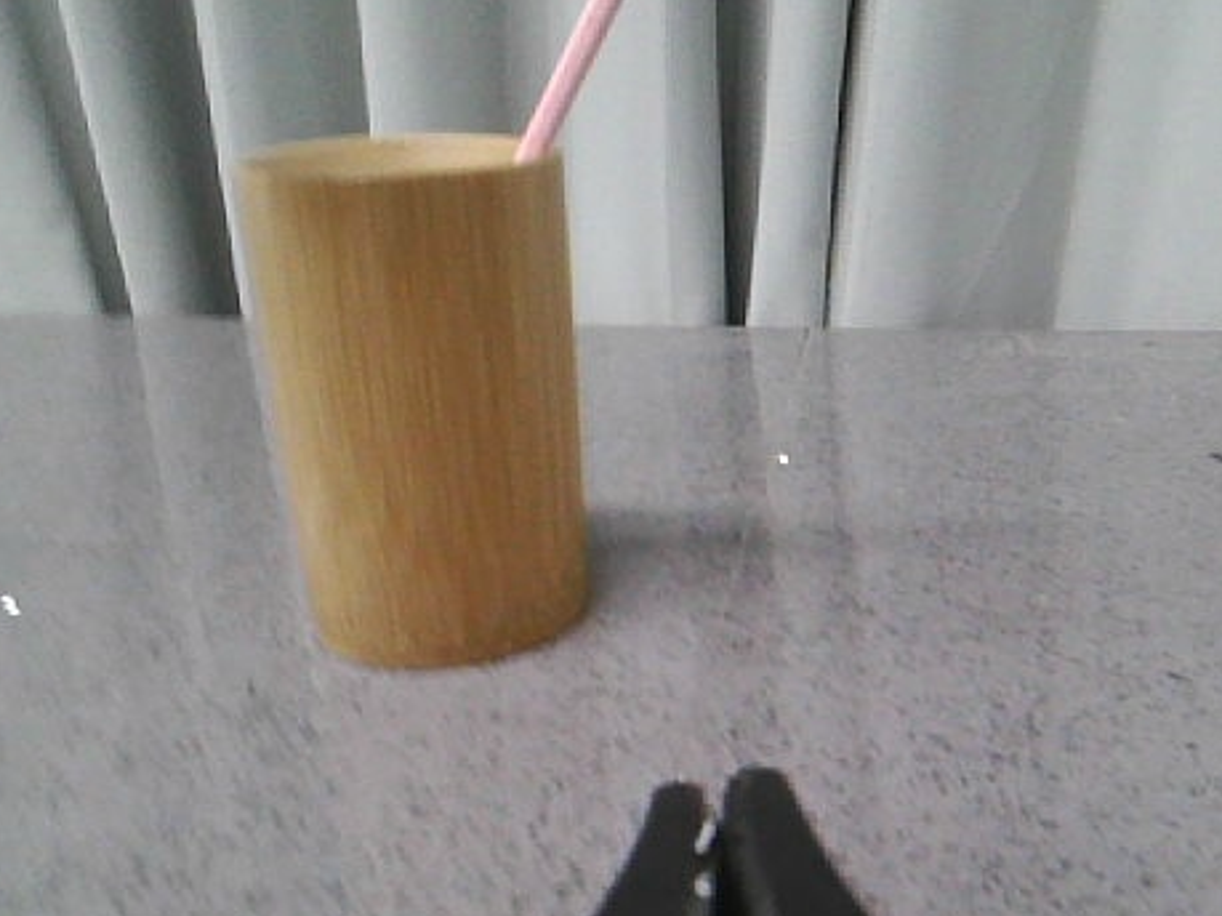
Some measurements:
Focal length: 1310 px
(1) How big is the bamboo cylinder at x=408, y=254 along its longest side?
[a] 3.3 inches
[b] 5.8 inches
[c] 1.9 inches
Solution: [b]
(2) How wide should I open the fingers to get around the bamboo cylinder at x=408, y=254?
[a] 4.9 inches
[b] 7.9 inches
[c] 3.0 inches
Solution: [c]
